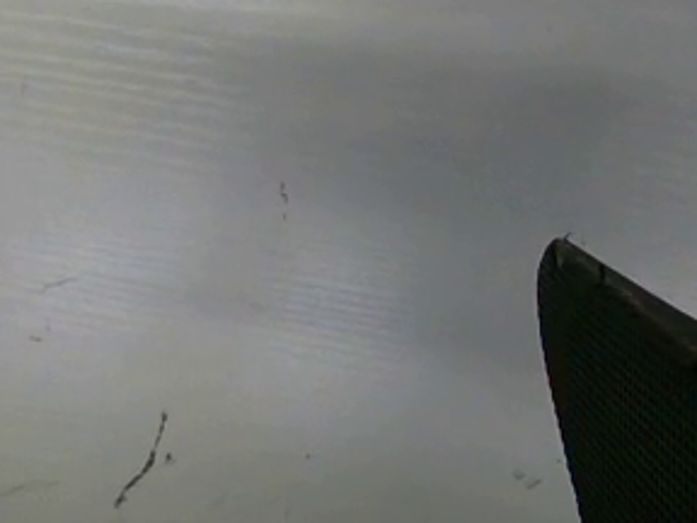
I want to know how far the spot at pixel (511,37) is from the camera. -> 26.5 cm.
How far off is the spot at pixel (30,127) from whoever took this picture? -> 27.9 cm.
I'd like the distance from the camera to the spot at pixel (676,286). -> 29.0 cm.
How far is the spot at pixel (274,211) from the spot at pixel (494,73)? -> 7.6 cm.
If you stretched a string from the spot at pixel (30,127) straight to the spot at pixel (492,267), how long would it be? -> 14.5 cm.
What distance is the spot at pixel (274,211) from the camera at? -> 28.6 cm.
Could you estimate how far the spot at pixel (494,73) is from the camera? -> 26.9 cm.
